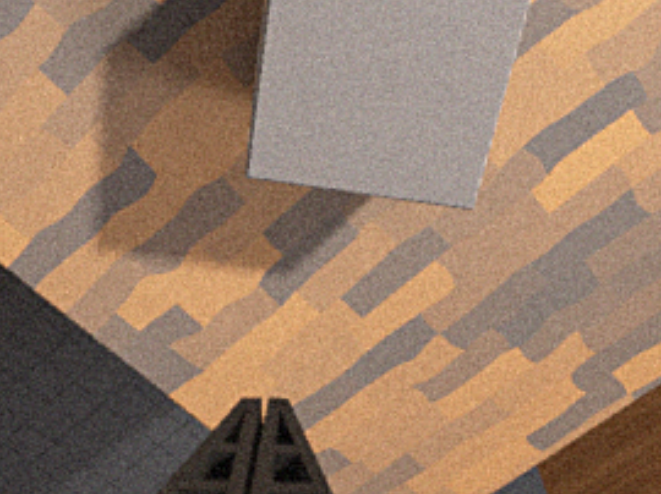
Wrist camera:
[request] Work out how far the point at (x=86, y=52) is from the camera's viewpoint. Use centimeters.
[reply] 28.8
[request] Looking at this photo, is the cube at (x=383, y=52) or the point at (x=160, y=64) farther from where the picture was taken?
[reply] point at (x=160, y=64)
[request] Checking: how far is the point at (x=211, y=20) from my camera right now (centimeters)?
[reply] 28.5
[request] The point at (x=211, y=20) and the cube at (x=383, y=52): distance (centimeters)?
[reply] 7.8
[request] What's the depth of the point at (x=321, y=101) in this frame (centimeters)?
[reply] 23.3
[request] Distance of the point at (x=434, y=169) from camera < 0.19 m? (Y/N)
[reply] N
